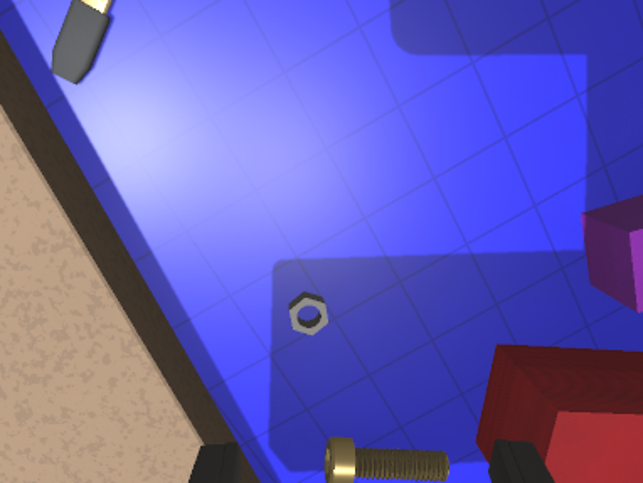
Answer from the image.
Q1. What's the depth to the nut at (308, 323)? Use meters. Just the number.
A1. 0.203

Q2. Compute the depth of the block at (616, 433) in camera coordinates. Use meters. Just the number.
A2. 0.175

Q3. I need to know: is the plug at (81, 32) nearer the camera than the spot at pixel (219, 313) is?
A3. Yes

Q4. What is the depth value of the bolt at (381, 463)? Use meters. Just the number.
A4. 0.211

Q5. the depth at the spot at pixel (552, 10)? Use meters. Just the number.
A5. 0.187

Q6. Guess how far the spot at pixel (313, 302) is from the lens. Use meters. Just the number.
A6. 0.197

